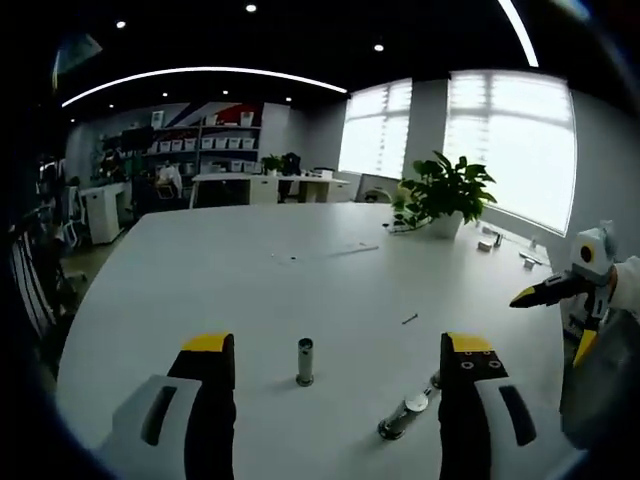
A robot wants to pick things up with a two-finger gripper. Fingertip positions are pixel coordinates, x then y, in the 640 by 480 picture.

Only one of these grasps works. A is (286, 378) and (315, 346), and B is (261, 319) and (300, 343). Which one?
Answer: A

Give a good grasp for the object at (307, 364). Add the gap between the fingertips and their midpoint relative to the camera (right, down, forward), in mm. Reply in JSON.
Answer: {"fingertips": [[288, 350], [322, 376]], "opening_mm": 46, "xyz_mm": [-28, 113, 178]}

